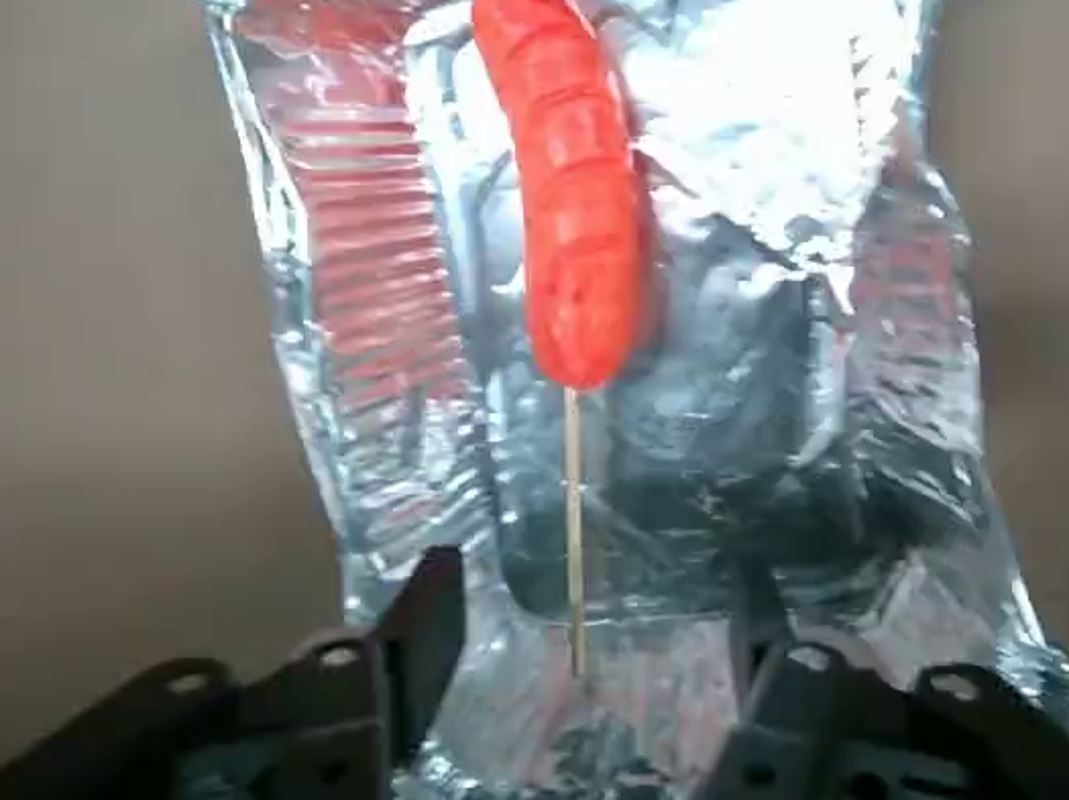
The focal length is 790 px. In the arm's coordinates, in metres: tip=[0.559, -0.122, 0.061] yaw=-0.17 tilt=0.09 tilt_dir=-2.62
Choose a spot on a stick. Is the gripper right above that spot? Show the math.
Stick: pixel (573, 540)
Going straight down, the gripper lands at: (630, 470)
Offset right in the picture ≈ -0.016 m
Offset up in the picture ≈ -0.020 m
Picture right, in the arm's axes = (cos(yaw), sin(yaw)) = (cos(-0.17), sin(-0.17)) = (0.986, -0.169)
Picture up, in the arm's axes = (-sin(yaw), cos(yaw)) = (0.169, 0.986)
Move = offset right * picture right + offset up * picture up = -0.016 * (0.986, -0.169) + (-0.020) * (0.169, 0.986) = (-0.019, -0.017) m
New position = tip + move = (0.559, -0.122) + (-0.019, -0.017) = (0.540, -0.139) m
Length of the move = sqrt((-0.019)^2 + (-0.017)^2) = 0.025 m
Lined up (within 0.02 m)? 0.025 >= 0.02, so no
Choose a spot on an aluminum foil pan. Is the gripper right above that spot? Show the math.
Aluminum foil pan: pixel (903, 400)
Going straight down, the gripper lands at: (630, 470)
Offset right in the picture ≈ 0.064 m
Offset up in the picture ≈ 0.030 m
Picture right, in the arm's axes = (cos(yaw), sin(yaw)) = (cos(-0.17), sin(-0.17)) = (0.986, -0.169)
Picture up, in the arm's axes = (-sin(yaw), cos(yaw)) = (0.169, 0.986)
Move = offset right * picture right + offset up * picture up = 0.064 * (0.986, -0.169) + 0.030 * (0.169, 0.986) = (0.068, 0.019) m
New position = tip + move = (0.559, -0.122) + (0.068, 0.019) = (0.627, -0.103) m
Length of the move = sqrt(0.068^2 + 0.019^2) = 0.071 m
Lined up (within 0.02 m)? 0.071 >= 0.02, so no
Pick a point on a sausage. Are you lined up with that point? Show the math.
Sausage: pixel (579, 216)
Going straight down, the gripper lands at: (630, 470)
Offset right in the picture ≈ -0.010 m
Offset up in the picture ≈ 0.069 m
Picture right, in the arm's axes = (cos(yaw), sin(yaw)) = (cos(-0.17), sin(-0.17)) = (0.986, -0.169)
Picture up, in the arm's axes = (-sin(yaw), cos(yaw)) = (0.169, 0.986)
Move = offset right * picture right + offset up * picture up = -0.010 * (0.986, -0.169) + 0.069 * (0.169, 0.986) = (0.002, 0.070) m
New position = tip + move = (0.559, -0.122) + (0.002, 0.070) = (0.561, -0.052) m
Length of the move = sqrt(0.002^2 + 0.070^2) = 0.070 m
Lined up (within 0.02 m)? 0.070 >= 0.02, so no
